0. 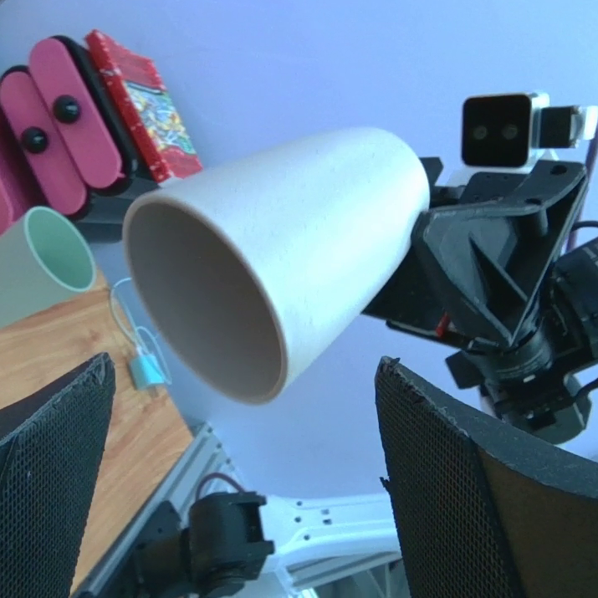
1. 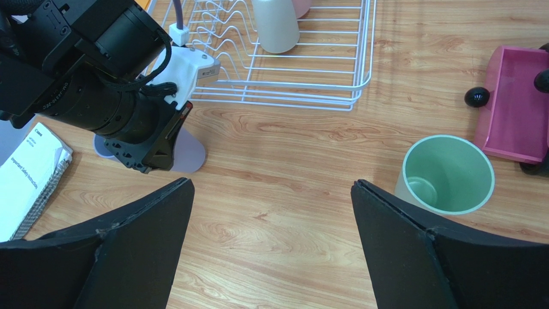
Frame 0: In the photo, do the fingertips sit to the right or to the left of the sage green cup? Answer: right
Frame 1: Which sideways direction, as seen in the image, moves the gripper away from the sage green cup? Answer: left
